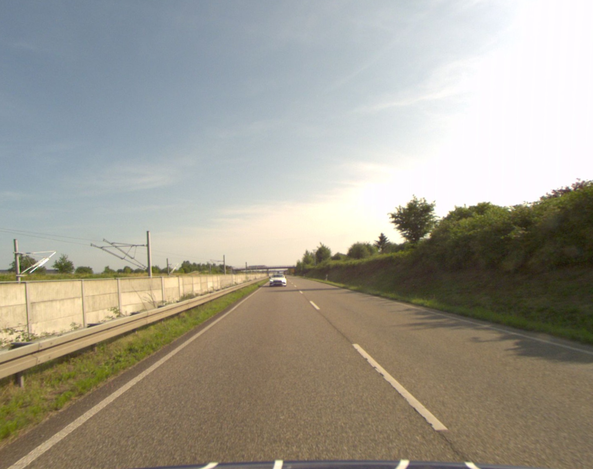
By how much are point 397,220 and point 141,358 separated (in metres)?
33.3

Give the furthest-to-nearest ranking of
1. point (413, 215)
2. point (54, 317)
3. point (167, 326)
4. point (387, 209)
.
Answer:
point (387, 209) > point (413, 215) > point (54, 317) > point (167, 326)

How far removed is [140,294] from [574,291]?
89.8ft

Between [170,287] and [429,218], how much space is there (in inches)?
984

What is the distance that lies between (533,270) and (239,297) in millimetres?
15222

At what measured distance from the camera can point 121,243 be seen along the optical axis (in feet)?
115

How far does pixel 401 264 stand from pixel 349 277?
13065mm

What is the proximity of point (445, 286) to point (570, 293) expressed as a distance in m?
8.02

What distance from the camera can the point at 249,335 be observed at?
986 centimetres

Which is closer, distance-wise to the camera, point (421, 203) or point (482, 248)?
point (482, 248)

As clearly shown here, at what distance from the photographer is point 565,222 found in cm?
1557

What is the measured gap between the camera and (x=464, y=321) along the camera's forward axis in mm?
10106

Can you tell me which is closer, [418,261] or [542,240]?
[542,240]

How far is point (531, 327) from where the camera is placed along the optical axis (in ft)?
28.2

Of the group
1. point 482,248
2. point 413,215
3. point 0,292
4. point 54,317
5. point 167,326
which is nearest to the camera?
point 167,326

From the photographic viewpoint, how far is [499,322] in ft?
32.1

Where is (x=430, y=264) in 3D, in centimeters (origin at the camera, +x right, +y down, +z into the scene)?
(966, 225, 2735)

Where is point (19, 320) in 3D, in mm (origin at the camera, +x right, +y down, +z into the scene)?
(-12844, 3947, 16251)

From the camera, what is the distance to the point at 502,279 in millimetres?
17103

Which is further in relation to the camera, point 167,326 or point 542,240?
point 542,240

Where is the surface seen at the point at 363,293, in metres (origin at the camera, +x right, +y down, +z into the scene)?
(3.87, 3.53, 21.91)

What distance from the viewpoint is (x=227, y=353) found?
25.0 ft

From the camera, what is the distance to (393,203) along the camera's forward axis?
37.1 metres
